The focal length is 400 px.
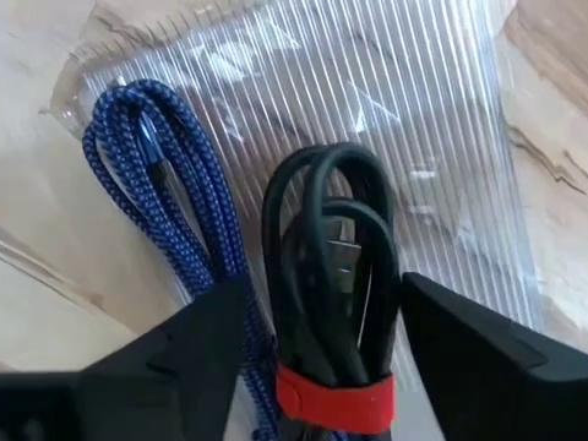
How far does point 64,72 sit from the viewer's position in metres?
0.111

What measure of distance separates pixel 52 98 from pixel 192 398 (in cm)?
9.6

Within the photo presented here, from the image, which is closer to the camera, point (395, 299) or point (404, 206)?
point (395, 299)

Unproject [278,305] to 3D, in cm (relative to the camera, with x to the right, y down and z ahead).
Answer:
(-0.4, 2.2, 10.4)

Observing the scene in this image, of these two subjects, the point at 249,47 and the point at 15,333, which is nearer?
the point at 249,47

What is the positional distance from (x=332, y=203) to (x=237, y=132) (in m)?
0.037

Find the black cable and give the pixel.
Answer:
[335, 276]

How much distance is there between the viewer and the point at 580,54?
0.385 ft

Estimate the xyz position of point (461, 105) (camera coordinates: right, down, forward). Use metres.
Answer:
(0.050, -0.034, 0.118)

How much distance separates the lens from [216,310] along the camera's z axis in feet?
0.260

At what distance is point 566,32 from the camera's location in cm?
11.5

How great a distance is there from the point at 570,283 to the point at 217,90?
5.30 inches

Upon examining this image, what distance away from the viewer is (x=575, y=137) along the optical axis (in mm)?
124

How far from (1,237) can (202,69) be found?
0.082 m

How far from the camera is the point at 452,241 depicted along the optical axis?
129 mm

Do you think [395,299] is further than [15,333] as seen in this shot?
No

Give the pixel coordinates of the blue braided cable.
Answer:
(175, 210)

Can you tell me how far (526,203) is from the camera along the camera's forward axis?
128mm

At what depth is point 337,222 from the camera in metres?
0.107
